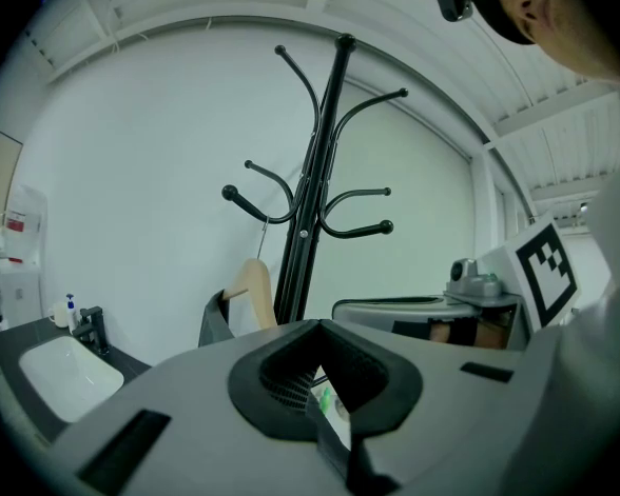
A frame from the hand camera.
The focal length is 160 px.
whats closer to the camera the point at (399, 324) or the point at (195, 319) Of the point at (195, 319) and the point at (399, 324), the one nearer the lens is the point at (399, 324).
whats closer to the camera the point at (194, 131) or the point at (454, 205) Of the point at (454, 205) and the point at (194, 131), the one nearer the lens is the point at (194, 131).
whats closer to the camera the point at (303, 126) or the point at (393, 126) Of the point at (393, 126) and the point at (303, 126), the one nearer the lens is the point at (303, 126).
Find the distance between the point at (402, 158) and the camera. Measure in m. The point at (402, 158) has a depth from the camera of 0.842 m.
